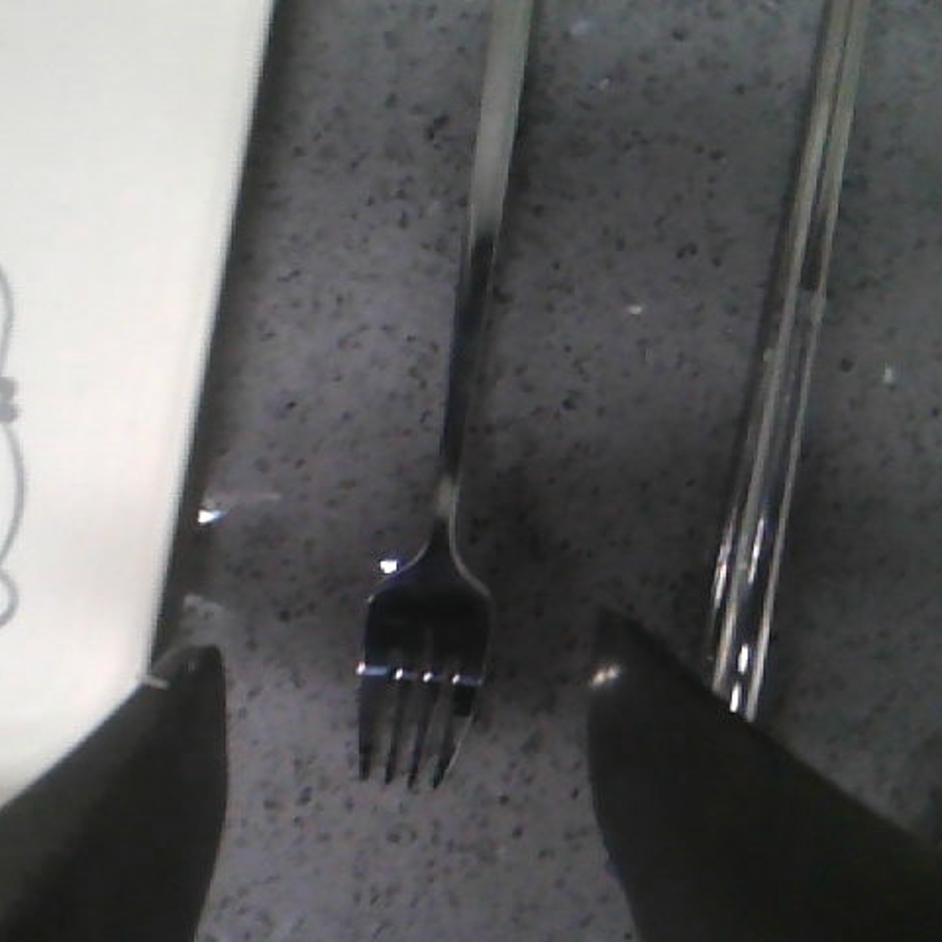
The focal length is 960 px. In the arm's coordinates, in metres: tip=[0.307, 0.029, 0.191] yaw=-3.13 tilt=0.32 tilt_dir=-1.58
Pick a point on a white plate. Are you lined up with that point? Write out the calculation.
White plate: at (6, 175)
Spot straight below the gripper: (415, 593)
Offset right in the picture ≈ -0.075 m
Offset up in the picture ≈ 0.083 m
Picture right, in the arm's axes = (cos(yaw), sin(yaw)) = (cos(-3.13), sin(-3.13)) = (-1.000, -0.012)
Picture up, in the arm's axes = (-sin(yaw), cos(yaw)) = (0.012, -1.000)
Move = offset right * picture right + offset up * picture up = -0.075 * (-1.000, -0.012) + 0.083 * (0.012, -1.000) = (0.076, -0.082) m
Target = tip + move = (0.307, 0.029) + (0.076, -0.082) = (0.383, -0.053) m
Length of the move = sqrt(0.076^2 + (-0.082)^2) = 0.112 m
Lined up (within 0.02 m)? 0.112 >= 0.02, so no
